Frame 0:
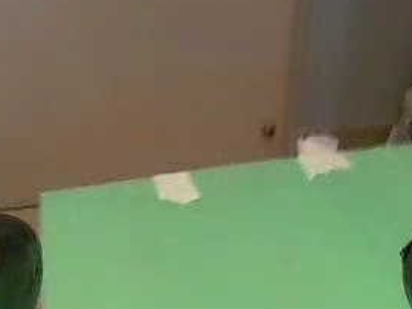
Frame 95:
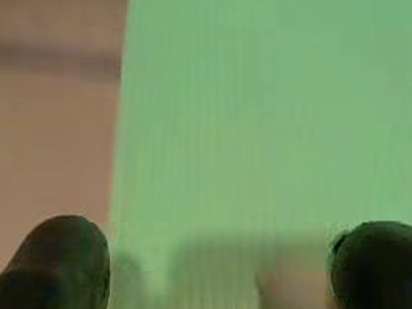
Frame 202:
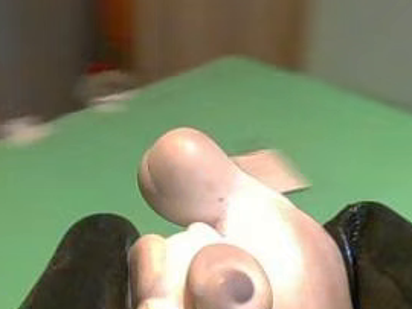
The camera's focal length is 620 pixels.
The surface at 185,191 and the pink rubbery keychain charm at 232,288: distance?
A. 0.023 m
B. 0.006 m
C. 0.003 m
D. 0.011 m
A
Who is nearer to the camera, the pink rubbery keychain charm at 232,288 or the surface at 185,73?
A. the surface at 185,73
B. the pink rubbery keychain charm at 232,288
B
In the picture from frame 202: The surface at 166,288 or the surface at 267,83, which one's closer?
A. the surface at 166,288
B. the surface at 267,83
A
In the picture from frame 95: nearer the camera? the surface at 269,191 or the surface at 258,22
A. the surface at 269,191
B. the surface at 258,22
A
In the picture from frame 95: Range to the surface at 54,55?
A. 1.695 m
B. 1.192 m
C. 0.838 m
C
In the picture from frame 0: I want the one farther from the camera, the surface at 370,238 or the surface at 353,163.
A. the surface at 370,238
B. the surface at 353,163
B
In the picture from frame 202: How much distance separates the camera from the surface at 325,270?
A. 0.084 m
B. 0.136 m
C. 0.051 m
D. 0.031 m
A
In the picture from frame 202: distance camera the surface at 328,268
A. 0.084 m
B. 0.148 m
A
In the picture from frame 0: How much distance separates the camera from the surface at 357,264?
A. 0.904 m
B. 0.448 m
B
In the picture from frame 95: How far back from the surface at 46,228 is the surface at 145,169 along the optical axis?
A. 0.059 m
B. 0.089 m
A
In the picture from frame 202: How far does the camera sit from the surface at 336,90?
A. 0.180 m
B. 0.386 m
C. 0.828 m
C
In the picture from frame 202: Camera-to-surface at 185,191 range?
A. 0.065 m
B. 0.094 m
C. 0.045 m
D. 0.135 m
B
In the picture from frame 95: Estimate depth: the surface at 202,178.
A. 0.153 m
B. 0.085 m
A
